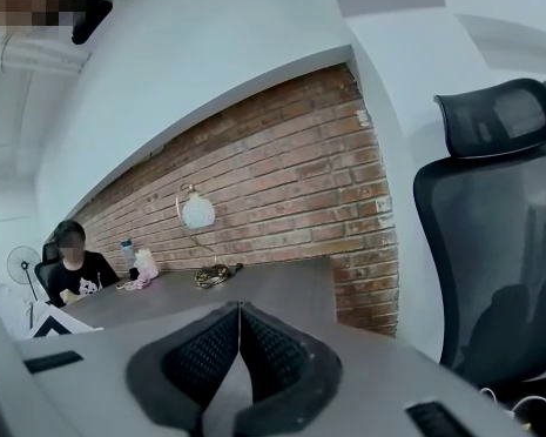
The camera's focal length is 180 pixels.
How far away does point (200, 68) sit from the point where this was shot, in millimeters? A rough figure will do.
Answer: 525 millimetres
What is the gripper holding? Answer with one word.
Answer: Nothing
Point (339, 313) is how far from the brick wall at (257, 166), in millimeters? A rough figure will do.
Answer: 692 millimetres
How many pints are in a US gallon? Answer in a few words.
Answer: Eight pints
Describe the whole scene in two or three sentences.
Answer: A black gripper is in the foreground in front of a long dark grey surface that runs beside a red brick wall with white walls around it. A person in a black top sits at the far left near a standing fan, and a lamp with a round pale shade is by the bricks. An empty black mesh office chair is on the right.
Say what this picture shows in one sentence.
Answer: It shows a robot gripper's view of an office-like room with a brick wall, a long grey surface, a black mesh chair and a person sitting in the background.
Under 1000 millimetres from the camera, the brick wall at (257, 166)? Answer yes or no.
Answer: Yes
